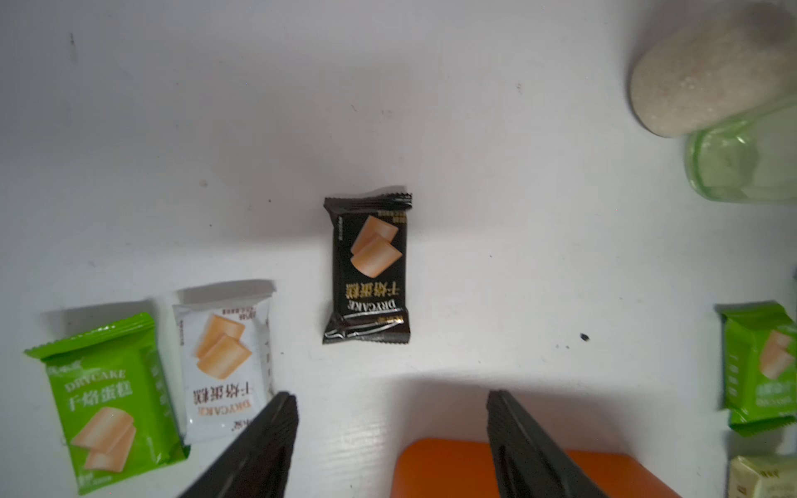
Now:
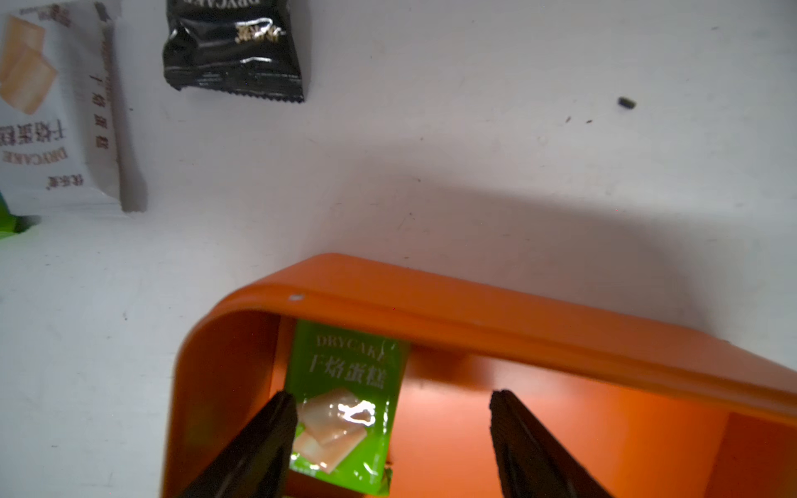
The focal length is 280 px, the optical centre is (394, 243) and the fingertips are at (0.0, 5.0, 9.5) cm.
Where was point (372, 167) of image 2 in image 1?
[450, 380]
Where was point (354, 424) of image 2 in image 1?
out of view
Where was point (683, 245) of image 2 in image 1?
[615, 409]
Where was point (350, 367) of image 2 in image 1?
out of view
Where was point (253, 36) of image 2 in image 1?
[387, 321]
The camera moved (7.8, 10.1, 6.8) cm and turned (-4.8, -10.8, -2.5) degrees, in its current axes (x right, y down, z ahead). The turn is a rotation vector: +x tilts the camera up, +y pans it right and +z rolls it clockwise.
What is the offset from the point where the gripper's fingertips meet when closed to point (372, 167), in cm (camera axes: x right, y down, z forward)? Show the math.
Same point in image 1: (450, 380)
Lens distortion: small, but non-square pixels can throw off triangulation
Depth ≈ 11.3 cm
Right of the camera ≈ -0.9 cm
Down from the camera ≈ -2.9 cm
From the fingertips = (right, down, depth) - fingertips = (-0.9, -2.9, 11.3) - (0.0, 5.0, 9.5) = (-0.9, -7.9, 1.8) cm
Between the fingers? no
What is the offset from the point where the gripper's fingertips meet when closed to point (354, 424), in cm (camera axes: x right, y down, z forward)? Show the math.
Same point in image 1: out of view, so can't triangulate
Depth ≈ 10.1 cm
Right of the camera ≈ -1.4 cm
Down from the camera ≈ 6.1 cm
From the fingertips = (right, down, depth) - fingertips = (-1.4, 6.1, 10.1) - (0.0, 5.0, 9.5) = (-1.4, 1.1, 0.6) cm
Between the fingers? maybe
